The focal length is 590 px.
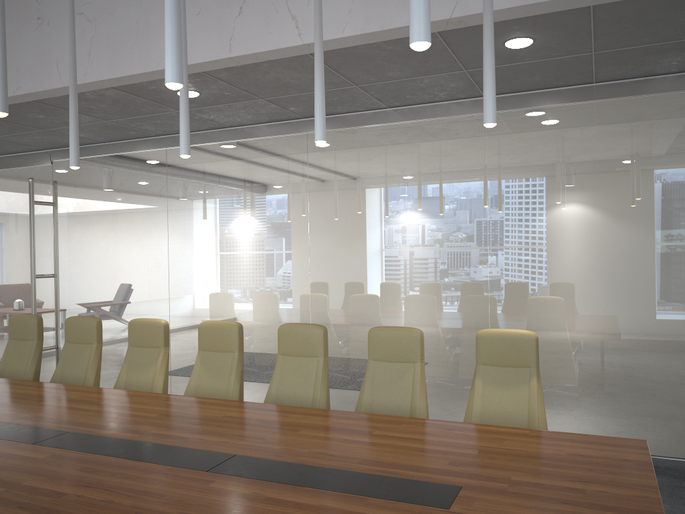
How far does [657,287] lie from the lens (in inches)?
210

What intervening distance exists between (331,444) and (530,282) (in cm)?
319

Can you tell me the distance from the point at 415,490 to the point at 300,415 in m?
1.41

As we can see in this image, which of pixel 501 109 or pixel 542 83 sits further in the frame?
pixel 501 109

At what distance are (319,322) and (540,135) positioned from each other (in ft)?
9.98

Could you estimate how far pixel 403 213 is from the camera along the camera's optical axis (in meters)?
6.28

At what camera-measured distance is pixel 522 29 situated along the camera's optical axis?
163 inches

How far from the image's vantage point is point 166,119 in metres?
6.61

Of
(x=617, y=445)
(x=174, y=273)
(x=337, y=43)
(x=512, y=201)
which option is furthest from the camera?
(x=174, y=273)

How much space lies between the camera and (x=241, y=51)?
14.8ft

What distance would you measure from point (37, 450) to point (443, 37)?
3.71 meters

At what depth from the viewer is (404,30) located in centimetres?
408

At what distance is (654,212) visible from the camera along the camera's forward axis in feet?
17.5

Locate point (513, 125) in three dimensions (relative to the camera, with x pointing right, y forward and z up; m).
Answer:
(1.68, 5.82, 1.29)

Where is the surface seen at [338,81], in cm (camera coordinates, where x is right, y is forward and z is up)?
(-4, 530, 156)

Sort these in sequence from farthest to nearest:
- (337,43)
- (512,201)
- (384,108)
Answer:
(384,108)
(512,201)
(337,43)

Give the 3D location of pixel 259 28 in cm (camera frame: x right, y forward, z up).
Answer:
(-63, 445, 171)

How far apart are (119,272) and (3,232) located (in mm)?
2286

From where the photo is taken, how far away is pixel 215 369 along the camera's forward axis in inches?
199

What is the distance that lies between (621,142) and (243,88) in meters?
3.49

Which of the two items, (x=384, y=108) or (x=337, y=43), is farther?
(x=384, y=108)

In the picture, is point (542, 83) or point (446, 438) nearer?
point (446, 438)

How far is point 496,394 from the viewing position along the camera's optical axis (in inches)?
165
